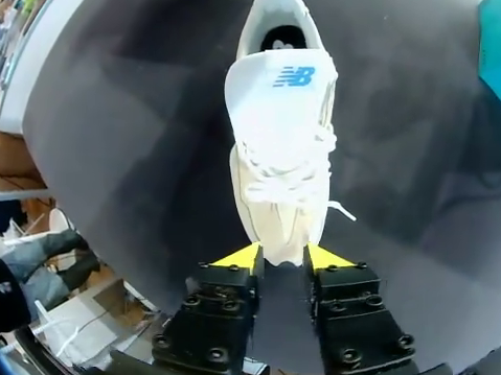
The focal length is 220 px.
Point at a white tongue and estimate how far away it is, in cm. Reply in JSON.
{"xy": [274, 87], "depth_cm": 13.2}
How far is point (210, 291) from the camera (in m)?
0.071
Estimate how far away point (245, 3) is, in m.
0.278
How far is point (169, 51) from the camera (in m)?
0.276
